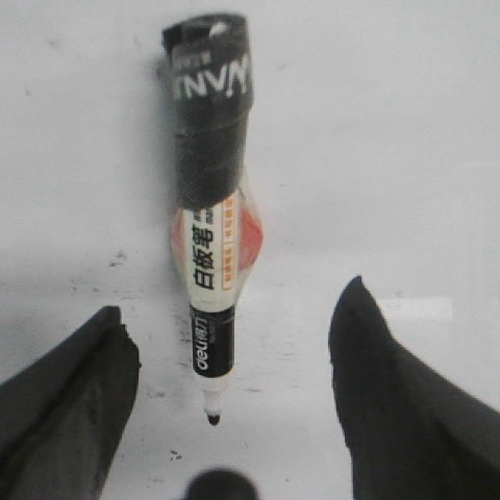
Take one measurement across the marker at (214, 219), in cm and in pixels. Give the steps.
Actual size ≈ 2.7 cm
Edges: (173, 221), (257, 217)
Apparent size = √((257 - 173)² + (221 - 217)²) = 84 px
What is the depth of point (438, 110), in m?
0.151
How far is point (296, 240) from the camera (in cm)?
17.5
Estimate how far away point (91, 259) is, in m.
0.178
